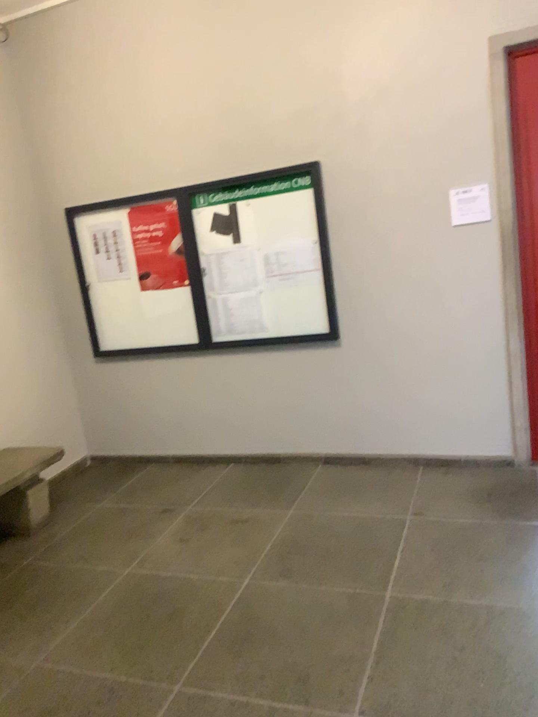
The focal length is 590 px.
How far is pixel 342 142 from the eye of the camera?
3.61 m

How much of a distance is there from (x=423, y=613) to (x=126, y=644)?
1246 mm

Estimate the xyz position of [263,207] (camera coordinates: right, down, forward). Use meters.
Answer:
(-0.03, -0.94, 3.88)

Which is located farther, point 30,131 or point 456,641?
point 30,131

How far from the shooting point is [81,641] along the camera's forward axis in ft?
8.41

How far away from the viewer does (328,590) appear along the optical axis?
8.73 feet

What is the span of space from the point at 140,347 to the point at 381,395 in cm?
180

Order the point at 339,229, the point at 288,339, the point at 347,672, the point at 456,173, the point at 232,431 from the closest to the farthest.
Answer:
the point at 347,672 < the point at 456,173 < the point at 339,229 < the point at 288,339 < the point at 232,431

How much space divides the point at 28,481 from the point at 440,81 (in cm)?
335

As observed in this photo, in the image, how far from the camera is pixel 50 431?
4504mm

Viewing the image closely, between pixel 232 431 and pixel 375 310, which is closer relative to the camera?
pixel 375 310

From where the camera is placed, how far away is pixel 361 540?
3.06 meters

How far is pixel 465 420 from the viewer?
3727mm

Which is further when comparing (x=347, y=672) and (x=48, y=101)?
(x=48, y=101)

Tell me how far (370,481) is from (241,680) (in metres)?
1.71

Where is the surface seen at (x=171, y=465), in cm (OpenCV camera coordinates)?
(-72, 85, 444)

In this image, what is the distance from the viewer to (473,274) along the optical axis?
11.5 feet

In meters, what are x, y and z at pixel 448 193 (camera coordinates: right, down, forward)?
(1.06, -0.92, 3.47)

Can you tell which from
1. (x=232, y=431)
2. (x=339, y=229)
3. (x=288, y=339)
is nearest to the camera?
(x=339, y=229)

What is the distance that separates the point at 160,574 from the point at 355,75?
300 cm

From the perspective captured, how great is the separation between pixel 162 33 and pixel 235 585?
3407 millimetres

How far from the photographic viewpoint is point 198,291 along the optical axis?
4.14 m

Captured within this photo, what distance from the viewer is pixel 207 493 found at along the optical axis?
153 inches
